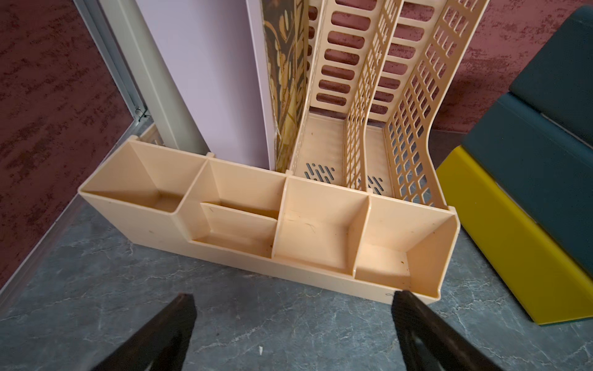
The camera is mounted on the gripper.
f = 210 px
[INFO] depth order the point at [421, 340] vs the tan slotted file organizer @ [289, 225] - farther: tan slotted file organizer @ [289, 225]
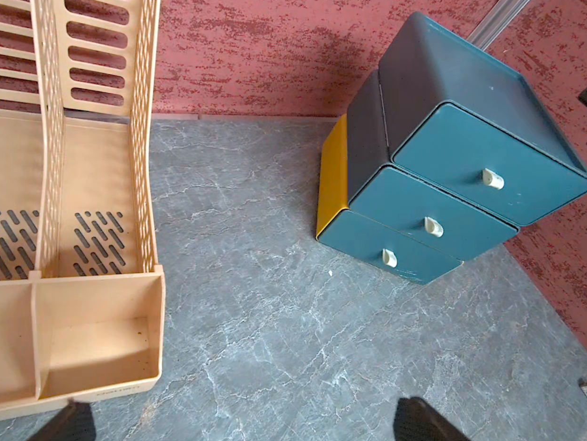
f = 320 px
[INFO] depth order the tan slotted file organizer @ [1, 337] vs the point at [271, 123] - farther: point at [271, 123]
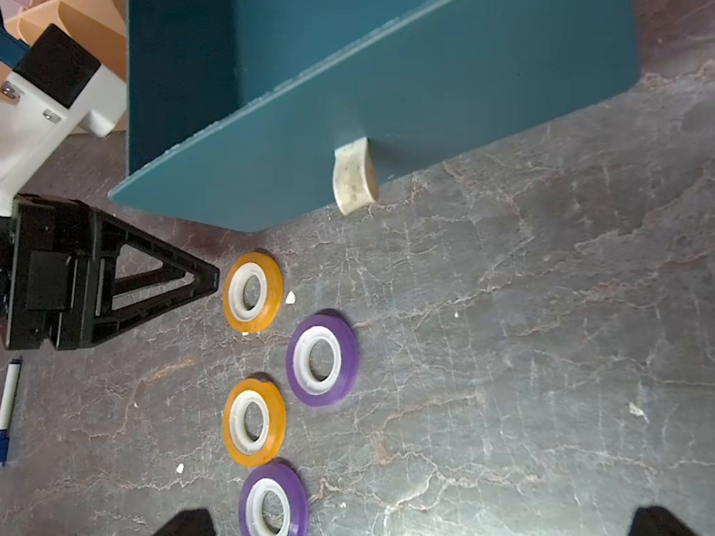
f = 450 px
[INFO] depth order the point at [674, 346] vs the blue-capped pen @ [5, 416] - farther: blue-capped pen @ [5, 416]
